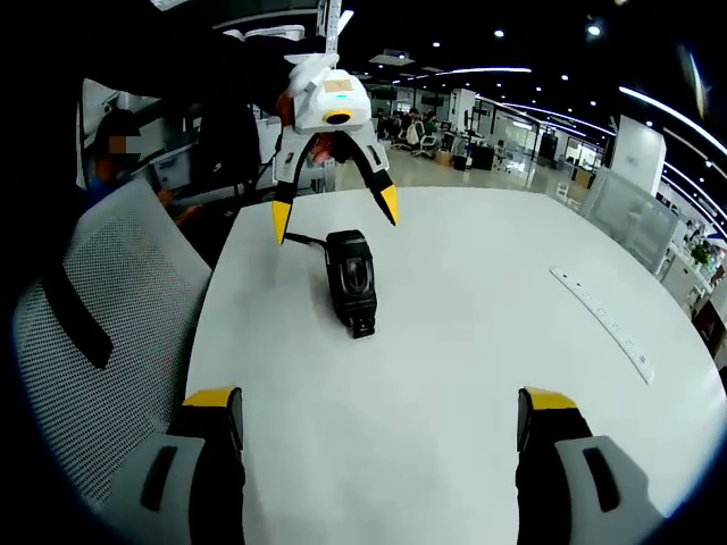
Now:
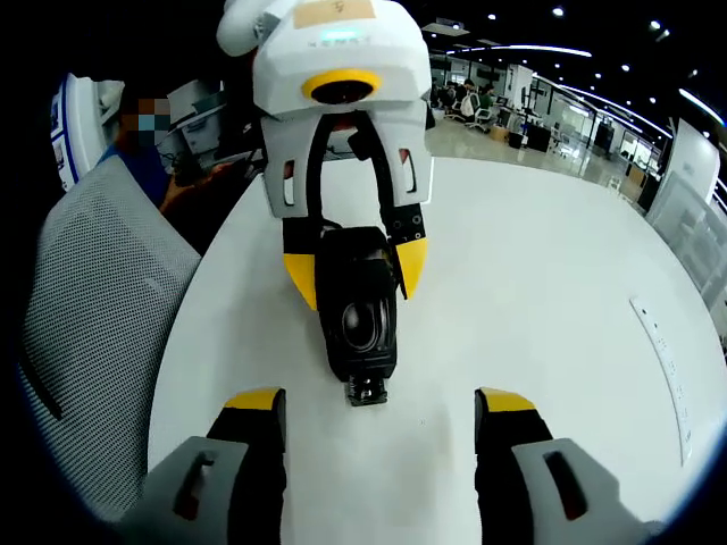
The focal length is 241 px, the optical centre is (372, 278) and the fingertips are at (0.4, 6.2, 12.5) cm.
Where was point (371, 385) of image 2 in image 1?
[363, 322]
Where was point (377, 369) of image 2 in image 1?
[366, 309]
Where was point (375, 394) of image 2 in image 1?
[367, 327]
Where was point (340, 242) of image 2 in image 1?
[334, 235]
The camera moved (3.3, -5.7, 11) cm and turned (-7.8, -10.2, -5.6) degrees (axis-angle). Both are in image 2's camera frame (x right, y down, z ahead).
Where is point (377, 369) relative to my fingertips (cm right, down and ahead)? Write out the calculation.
Match in image 1: (366, 309)
Lens distortion: small
Corrected for the turn = (366, 309) rotated by (7.8, 10.2, 5.6) degrees = (408, 278)
Parallax in y = 278 - 369 = -91 px
Pixels from centre = 278 - 278 = 0 px
Depth = (focal length * move down - pixels from centre * move ahead) / parallax = (241 * (-5.7) - 0 * 11) / (-91) = (-1373.7 - 0) / (-91) = -1373.7 / (-91) = 15.1 cm
Right of the camera ~ 0.3 cm
Down from the camera ~ 6.0 cm
From the fingertips = (right, down, depth) - fingertips = (0.3, 6.0, 15.1) - (0.4, 6.2, 12.5) = (-0.1, -0.2, 2.6) cm
Between the fingers? no
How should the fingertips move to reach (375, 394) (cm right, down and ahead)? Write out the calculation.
Match in image 1: (367, 327)
Lens distortion: too large to triangulate
Depth by eye ~ 14.3 cm
Right of the camera ~ 0.2 cm
Down from the camera ~ 7.5 cm
From the fingertips = (right, down, depth) - fingertips = (0.2, 7.5, 14.3) - (0.4, 6.2, 12.5) = (-0.2, 1.3, 1.8) cm
Between the fingers? no
